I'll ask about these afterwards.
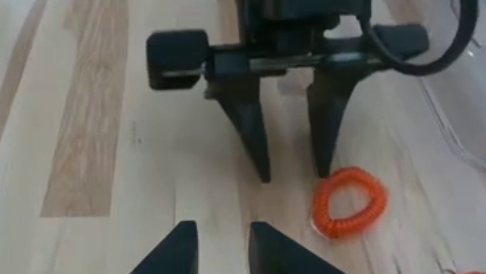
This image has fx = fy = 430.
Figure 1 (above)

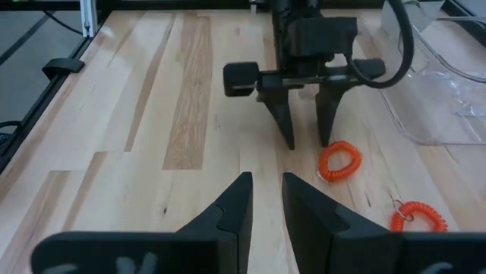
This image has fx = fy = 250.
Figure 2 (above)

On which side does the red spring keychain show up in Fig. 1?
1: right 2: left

1

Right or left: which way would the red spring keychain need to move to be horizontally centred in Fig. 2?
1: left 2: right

1

